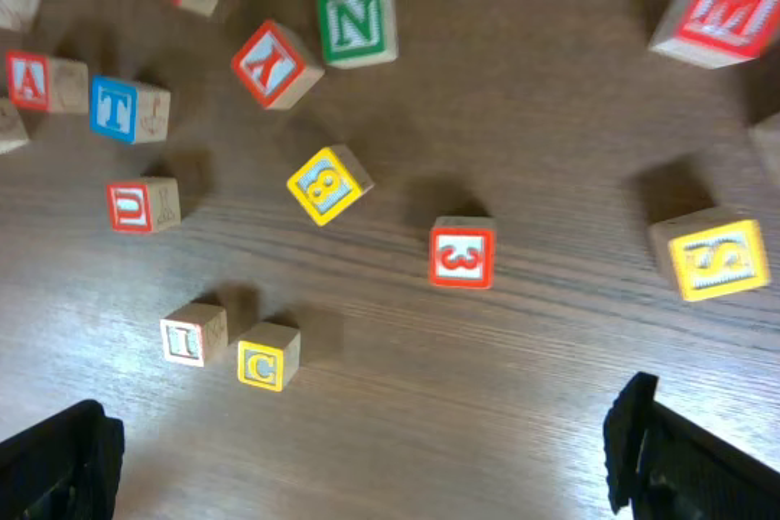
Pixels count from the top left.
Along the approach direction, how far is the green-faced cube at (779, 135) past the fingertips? About 0.122m, forward only.
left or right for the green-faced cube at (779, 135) Easy: right.
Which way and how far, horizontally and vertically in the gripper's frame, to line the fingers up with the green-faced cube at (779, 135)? The gripper should go 0.178m right and 0.039m up.
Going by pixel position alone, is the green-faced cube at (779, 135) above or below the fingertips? The green-faced cube at (779, 135) appears above the fingertips in the picture.
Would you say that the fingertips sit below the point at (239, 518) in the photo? No.
